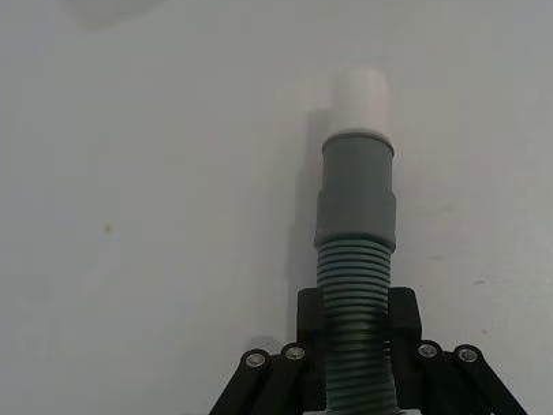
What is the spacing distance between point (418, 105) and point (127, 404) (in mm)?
144

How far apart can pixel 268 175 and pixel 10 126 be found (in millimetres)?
86

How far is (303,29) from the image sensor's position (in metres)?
0.218

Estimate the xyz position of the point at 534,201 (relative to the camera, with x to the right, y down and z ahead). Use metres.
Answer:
(0.093, -0.002, 0.186)

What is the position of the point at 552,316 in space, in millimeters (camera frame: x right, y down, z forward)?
(91, 36, 166)

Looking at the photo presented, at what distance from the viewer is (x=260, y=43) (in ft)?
0.701

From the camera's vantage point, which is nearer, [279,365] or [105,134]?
[279,365]

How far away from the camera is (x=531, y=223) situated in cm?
18.2

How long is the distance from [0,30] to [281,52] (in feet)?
0.331

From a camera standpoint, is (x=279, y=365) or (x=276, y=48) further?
(x=276, y=48)

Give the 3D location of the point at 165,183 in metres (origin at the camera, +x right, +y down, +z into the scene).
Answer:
(-0.036, -0.008, 0.183)

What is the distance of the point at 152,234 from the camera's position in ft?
0.573

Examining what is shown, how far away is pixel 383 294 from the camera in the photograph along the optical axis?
6.24 inches

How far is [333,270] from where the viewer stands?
162 mm

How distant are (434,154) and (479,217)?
0.029 metres

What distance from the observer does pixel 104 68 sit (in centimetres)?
20.3

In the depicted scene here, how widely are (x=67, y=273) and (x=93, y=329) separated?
0.019 meters

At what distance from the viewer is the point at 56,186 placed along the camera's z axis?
0.593 feet

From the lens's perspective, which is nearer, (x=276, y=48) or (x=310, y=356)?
(x=310, y=356)

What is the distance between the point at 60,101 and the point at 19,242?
52 millimetres

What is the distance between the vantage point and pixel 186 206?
0.590ft
